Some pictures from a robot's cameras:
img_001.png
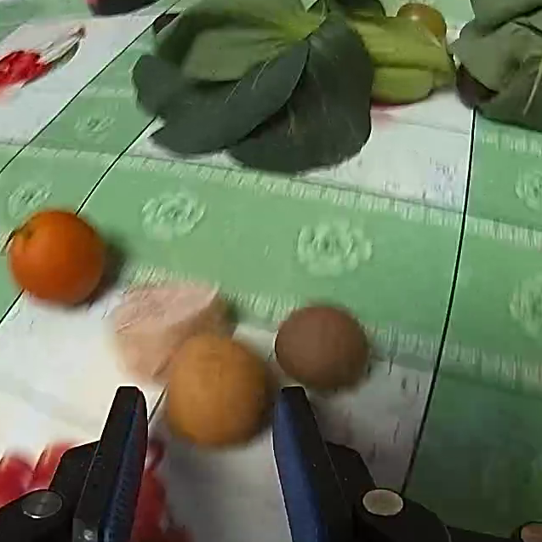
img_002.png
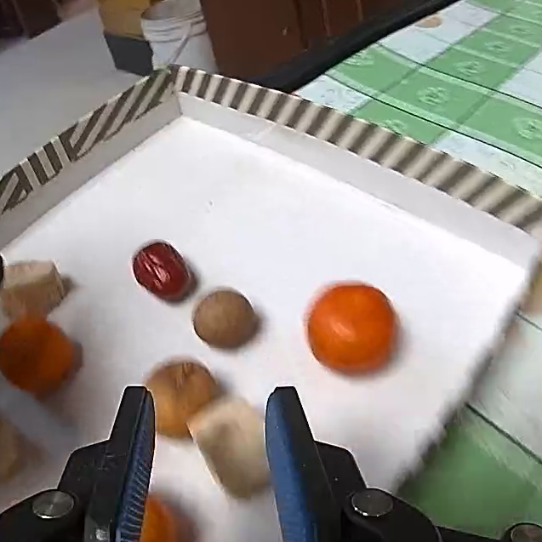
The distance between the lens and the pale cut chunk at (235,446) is 148 mm.
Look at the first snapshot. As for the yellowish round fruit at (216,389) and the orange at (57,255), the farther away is the orange.
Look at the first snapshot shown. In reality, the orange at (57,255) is 31 mm wide.
